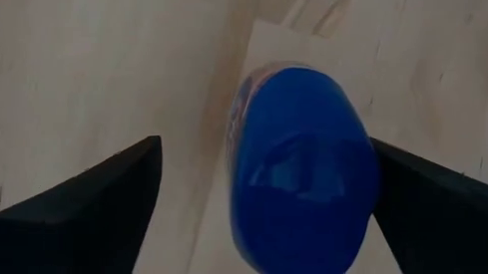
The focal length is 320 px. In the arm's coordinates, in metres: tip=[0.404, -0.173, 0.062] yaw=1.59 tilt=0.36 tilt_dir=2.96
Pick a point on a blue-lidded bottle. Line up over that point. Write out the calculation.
Blue-lidded bottle: pixel (302, 158)
Spot straight below the gripper: (264, 153)
Offset right in the image ≈ 0.006 m
Offset up in the image ≈ 0.003 m
Image right, in the arm's axes = (cos(yaw), sin(yaw)) = (cos(1.59), sin(1.59)) = (-0.019, 1.000)
Image up, in the arm's axes = (-sin(yaw), cos(yaw)) = (-1.000, -0.019)
Move = offset right × image right + offset up × image up = 0.006 × (-0.019, 1.000) + 0.003 × (-1.000, -0.019) = (-0.003, 0.006) m
New position = tip + move = (0.404, -0.173) + (-0.003, 0.006) = (0.401, -0.167) m
Distance to move = √((-0.003)² + 0.006²) = 0.007 m
Lined up to begin with (within 0.02 m)? 0.007 < 0.02, so yes
